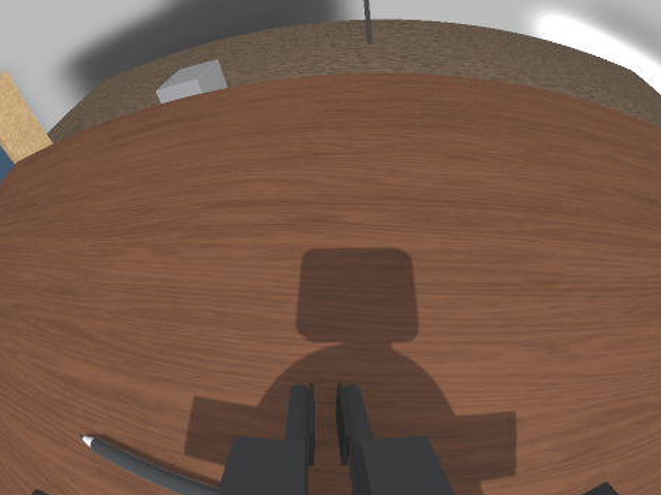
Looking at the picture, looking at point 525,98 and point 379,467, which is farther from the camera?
point 525,98

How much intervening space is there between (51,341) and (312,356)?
156 mm

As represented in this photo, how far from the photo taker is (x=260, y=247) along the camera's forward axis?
146 millimetres

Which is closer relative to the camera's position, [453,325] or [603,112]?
[453,325]

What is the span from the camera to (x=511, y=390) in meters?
0.093

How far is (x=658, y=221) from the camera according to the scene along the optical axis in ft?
0.425

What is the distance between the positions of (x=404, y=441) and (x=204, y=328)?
0.095m

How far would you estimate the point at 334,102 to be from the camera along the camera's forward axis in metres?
0.227

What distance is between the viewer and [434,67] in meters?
2.109

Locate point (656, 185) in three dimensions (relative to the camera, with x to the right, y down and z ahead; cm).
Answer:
(26.5, -5.7, 15.0)

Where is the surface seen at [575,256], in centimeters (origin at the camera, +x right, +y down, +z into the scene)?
(12.4, 0.2, 12.4)

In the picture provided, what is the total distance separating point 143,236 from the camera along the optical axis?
0.162 m

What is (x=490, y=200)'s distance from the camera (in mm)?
150

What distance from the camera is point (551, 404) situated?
0.087 m

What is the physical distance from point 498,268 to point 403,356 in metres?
0.060

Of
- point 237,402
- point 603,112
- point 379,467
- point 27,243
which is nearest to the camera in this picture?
point 379,467

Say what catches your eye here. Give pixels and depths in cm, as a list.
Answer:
- pen [153, 471]: 7.9 cm

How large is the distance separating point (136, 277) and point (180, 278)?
0.030 metres
